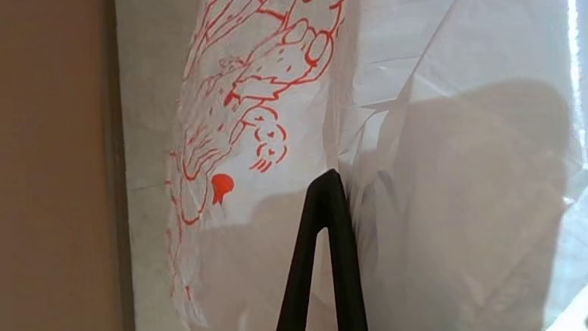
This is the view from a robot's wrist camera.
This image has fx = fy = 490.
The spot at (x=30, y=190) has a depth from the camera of 653 millimeters.
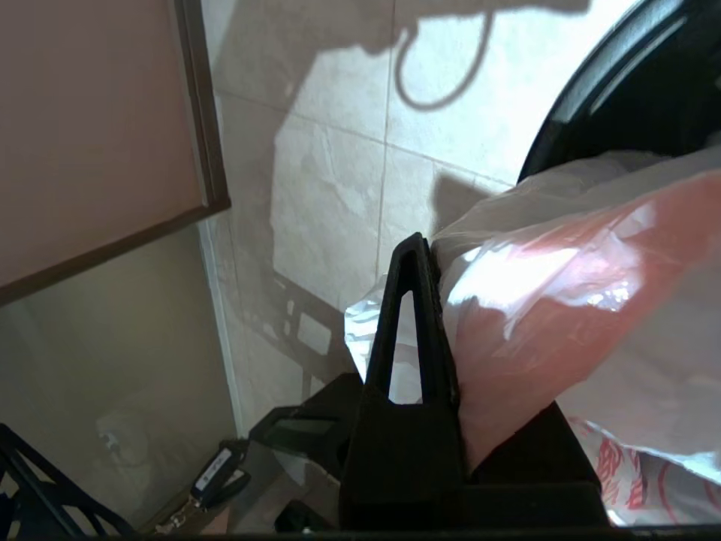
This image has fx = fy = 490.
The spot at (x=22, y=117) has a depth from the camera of 559 millimeters.
